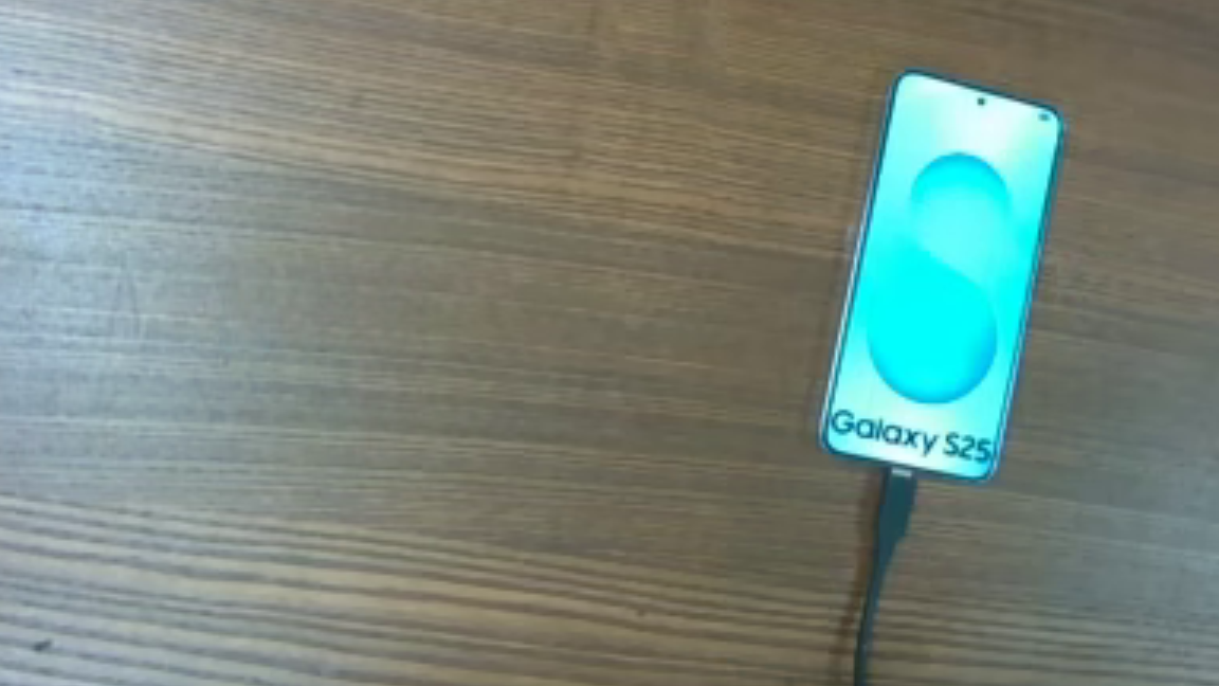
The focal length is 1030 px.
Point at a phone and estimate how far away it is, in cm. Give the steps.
Position in the image: (928, 350)
Endpoints: (905, 464), (981, 91)
Size in the image = √((981 - 905)² + (464 - 91)²) = 381 px
Physical size ≈ 14.3 cm
Depth = focal length · physical size / size in the image = 1030 · 14.3 / 381 = 38.7 cm
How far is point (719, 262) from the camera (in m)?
0.38
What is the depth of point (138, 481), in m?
0.34
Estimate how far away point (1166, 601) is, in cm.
42.0
